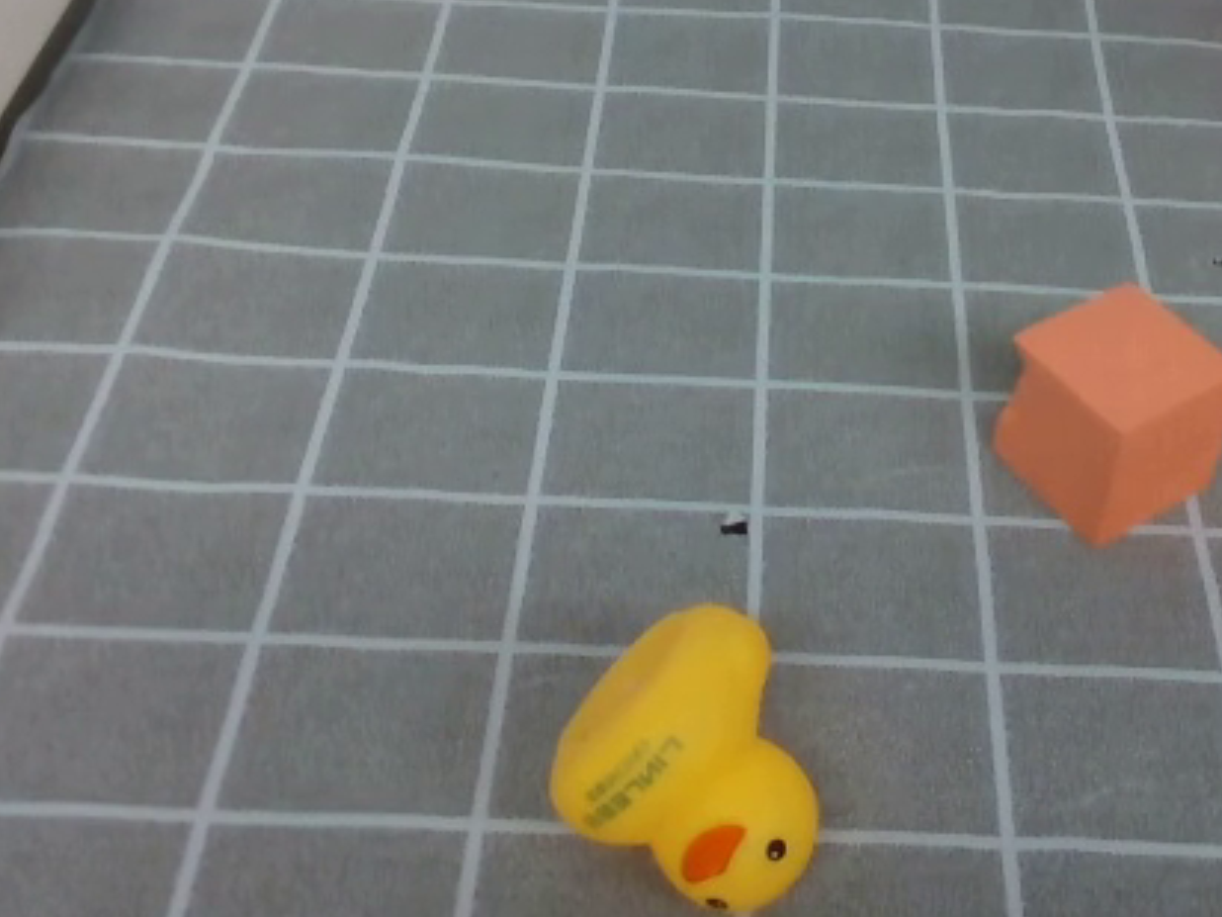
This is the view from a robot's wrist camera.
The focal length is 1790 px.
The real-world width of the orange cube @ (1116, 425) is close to 5.5 cm.
